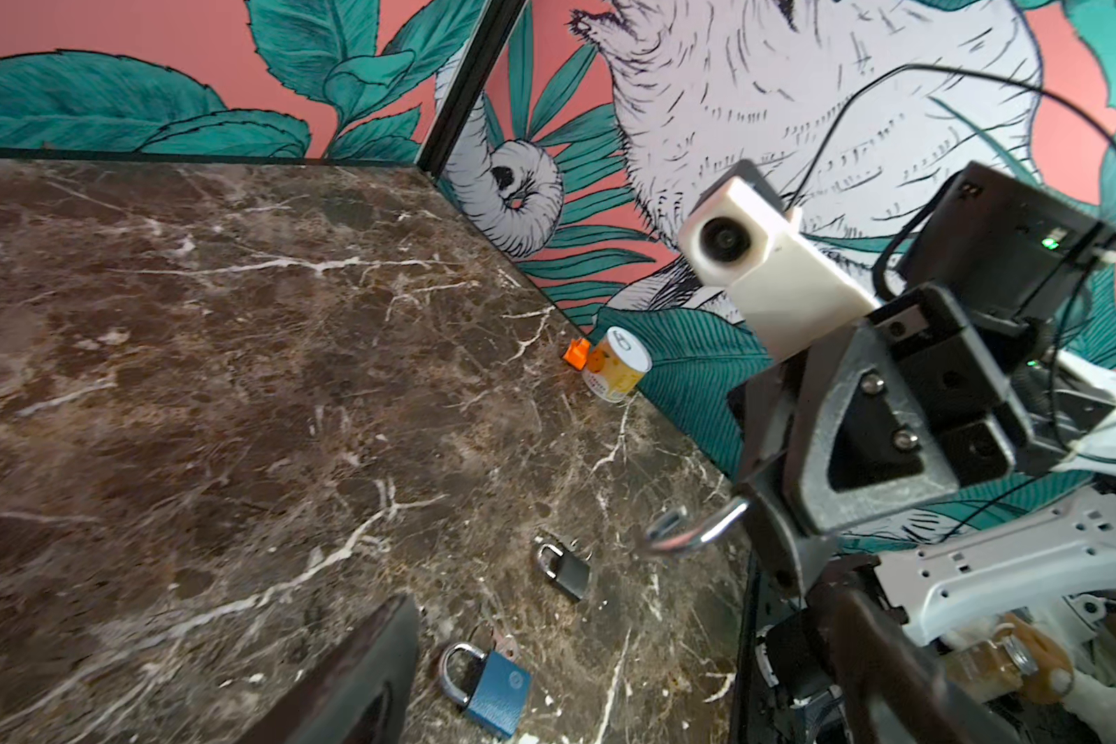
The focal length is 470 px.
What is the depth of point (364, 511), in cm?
34.3
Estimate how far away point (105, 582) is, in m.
0.240
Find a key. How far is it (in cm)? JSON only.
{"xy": [503, 644], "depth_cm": 34.3}
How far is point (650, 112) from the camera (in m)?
0.669
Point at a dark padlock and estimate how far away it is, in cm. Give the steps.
Position in the image: (569, 569)
Endpoints: (538, 547), (587, 589)
Apparent span = sqrt((587 - 538)^2 + (589 - 547)^2) = 65 px
True span: about 5.5 cm
Distance from the camera = focal length * true span / apparent span = 470 * 5.5 / 65 = 39.8 cm
